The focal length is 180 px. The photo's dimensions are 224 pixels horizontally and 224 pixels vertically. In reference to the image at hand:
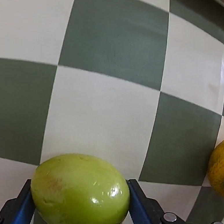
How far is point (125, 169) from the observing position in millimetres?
121

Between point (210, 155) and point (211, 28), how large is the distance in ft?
0.373

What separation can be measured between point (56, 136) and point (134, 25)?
0.294 ft

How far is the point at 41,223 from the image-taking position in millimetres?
110

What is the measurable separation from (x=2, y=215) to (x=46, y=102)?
68 millimetres

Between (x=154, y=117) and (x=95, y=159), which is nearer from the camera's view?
(x=95, y=159)

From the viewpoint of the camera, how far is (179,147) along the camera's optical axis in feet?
0.428

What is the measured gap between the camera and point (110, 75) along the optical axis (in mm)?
110

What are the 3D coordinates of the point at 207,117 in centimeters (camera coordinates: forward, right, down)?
(13.5, 8.2, 0.2)

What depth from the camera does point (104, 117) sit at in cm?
11.2

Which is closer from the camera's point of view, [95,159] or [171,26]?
[95,159]

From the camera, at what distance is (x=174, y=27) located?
118 millimetres

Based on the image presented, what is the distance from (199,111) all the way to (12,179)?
149 mm

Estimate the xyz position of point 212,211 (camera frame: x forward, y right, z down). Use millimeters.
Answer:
(158, 123, 107)

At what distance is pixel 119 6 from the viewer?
0.347 feet

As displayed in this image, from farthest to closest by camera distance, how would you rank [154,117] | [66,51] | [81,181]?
[154,117], [66,51], [81,181]

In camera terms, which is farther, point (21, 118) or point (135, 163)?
point (135, 163)

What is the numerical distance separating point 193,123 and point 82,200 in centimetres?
10.3

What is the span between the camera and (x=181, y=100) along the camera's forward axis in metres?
0.126

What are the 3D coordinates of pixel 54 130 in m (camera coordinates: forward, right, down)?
(0.104, -0.035, 0.011)

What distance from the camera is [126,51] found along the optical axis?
11.1 centimetres

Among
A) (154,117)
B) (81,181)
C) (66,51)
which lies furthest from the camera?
(154,117)
